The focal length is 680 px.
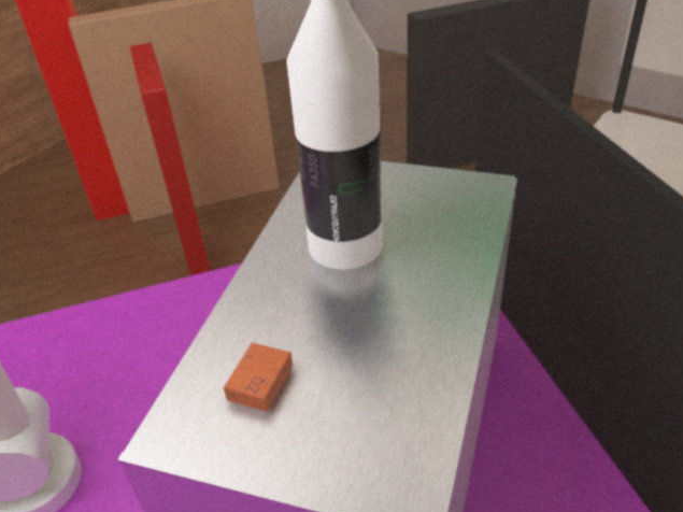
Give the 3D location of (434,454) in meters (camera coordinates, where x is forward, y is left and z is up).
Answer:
(0.583, -0.080, -0.171)

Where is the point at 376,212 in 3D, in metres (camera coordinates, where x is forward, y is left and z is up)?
(0.752, -0.039, 0.048)

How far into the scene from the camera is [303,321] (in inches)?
28.21

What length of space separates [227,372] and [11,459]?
355 millimetres

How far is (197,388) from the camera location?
0.654 meters

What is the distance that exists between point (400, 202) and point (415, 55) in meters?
1.602

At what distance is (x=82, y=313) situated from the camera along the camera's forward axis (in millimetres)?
1201

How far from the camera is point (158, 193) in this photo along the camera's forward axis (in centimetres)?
249.4

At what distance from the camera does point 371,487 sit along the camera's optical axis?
1.844ft

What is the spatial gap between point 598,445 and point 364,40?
643 mm

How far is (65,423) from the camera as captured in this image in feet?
3.340

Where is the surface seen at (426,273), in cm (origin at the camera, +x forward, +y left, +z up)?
(76.3, -9.5, -2.0)

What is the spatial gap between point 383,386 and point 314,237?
0.664 feet

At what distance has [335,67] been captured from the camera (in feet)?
2.053

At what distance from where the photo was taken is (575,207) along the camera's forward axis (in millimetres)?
1034

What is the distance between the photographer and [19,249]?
2453 millimetres
